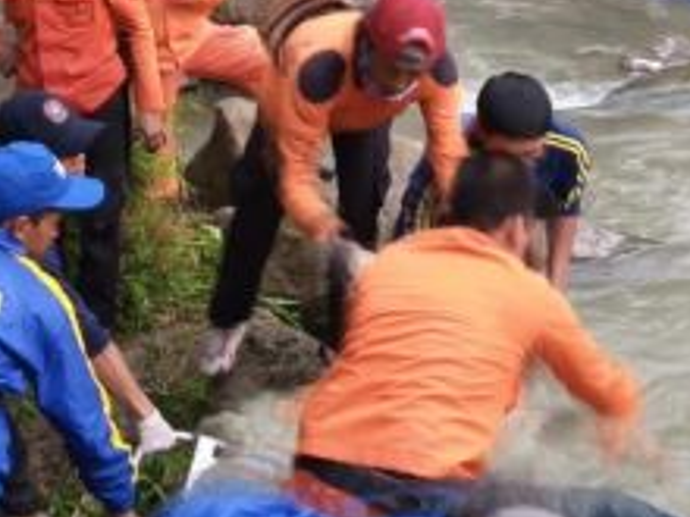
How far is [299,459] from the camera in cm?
401

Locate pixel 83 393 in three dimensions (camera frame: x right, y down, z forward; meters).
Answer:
(-0.61, 0.31, 3.59)

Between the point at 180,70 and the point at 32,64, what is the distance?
4.47 ft

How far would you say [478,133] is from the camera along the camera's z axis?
497cm

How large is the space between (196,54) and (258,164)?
6.73ft

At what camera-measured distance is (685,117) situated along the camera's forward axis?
37.2 feet

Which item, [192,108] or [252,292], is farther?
[192,108]

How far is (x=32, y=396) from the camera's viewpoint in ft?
11.8

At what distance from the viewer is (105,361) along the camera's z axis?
4.19m

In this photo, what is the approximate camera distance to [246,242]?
18.7 feet

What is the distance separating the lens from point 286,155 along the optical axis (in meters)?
5.27

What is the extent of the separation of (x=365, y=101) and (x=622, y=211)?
4.62 m

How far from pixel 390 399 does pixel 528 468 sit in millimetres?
2160

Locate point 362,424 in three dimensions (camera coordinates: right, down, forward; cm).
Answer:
(4, 42, 389)

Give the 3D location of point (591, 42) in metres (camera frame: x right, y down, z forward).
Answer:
(2.16, -1.89, 13.88)

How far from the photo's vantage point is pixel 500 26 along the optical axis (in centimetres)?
1415

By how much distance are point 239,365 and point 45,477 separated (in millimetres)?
977

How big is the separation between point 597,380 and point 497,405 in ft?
0.89

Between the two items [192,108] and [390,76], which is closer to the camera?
[390,76]

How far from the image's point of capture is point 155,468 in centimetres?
521
